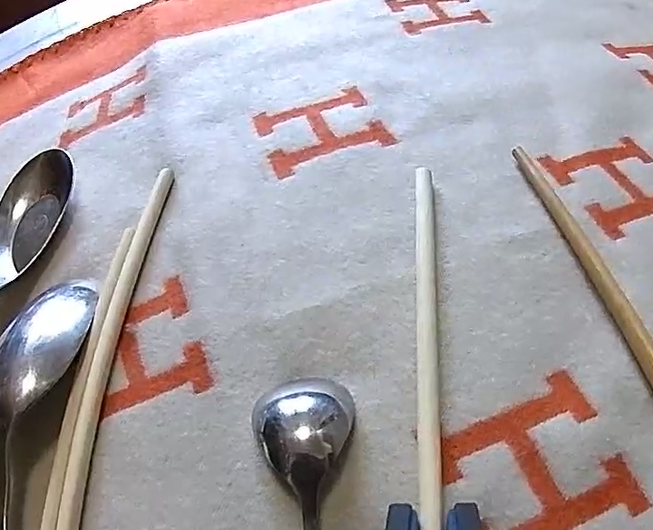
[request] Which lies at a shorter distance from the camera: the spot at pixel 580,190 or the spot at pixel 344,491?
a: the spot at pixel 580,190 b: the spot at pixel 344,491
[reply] b
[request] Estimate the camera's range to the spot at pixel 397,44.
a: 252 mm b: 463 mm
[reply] a
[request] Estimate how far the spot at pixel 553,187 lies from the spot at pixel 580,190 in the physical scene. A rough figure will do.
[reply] 10 mm
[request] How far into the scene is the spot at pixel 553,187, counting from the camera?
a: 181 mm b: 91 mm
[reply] a
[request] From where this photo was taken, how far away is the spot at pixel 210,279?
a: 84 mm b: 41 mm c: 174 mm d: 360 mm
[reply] c
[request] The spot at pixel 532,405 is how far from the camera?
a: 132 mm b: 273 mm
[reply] a
